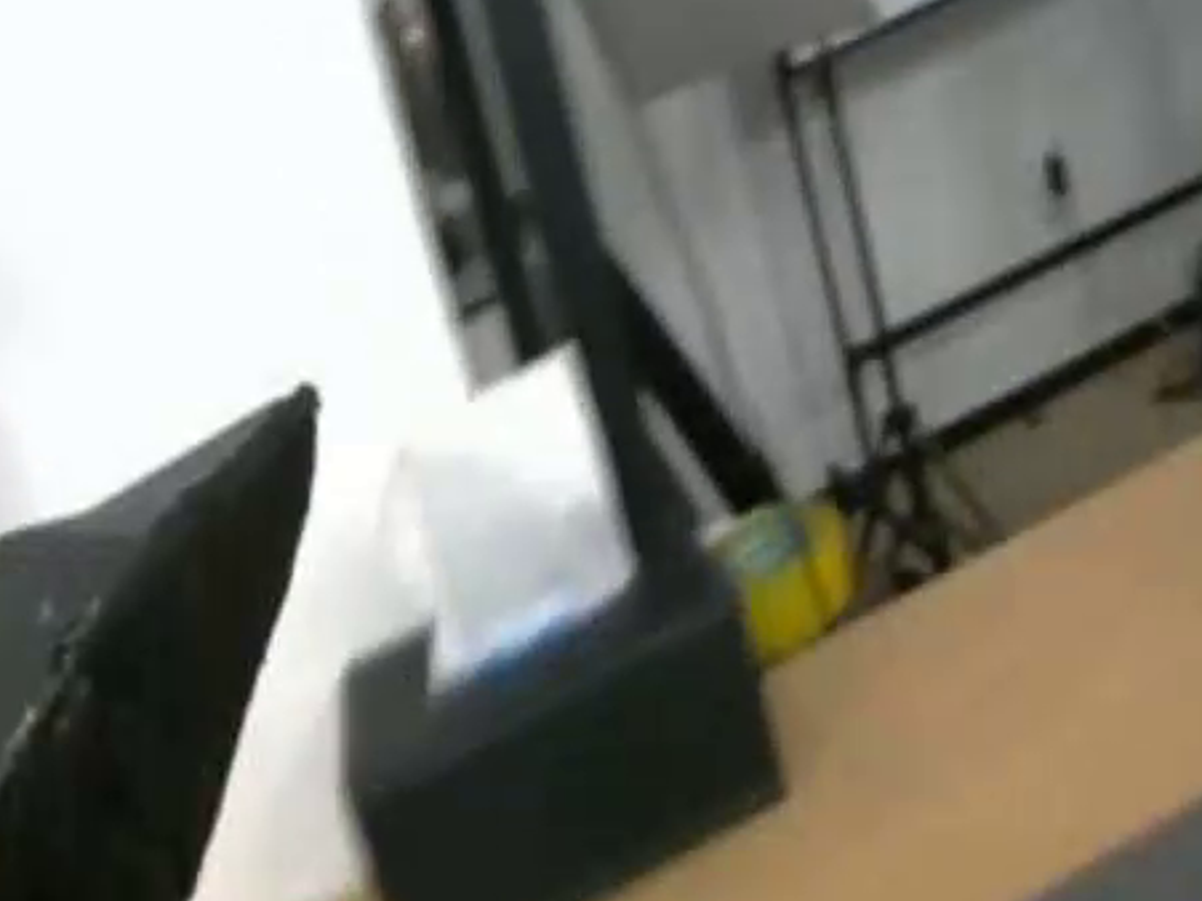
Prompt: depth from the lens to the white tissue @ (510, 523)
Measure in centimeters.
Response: ~65.8 cm.

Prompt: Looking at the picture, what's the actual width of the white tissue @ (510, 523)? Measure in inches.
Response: ~4.3 in.

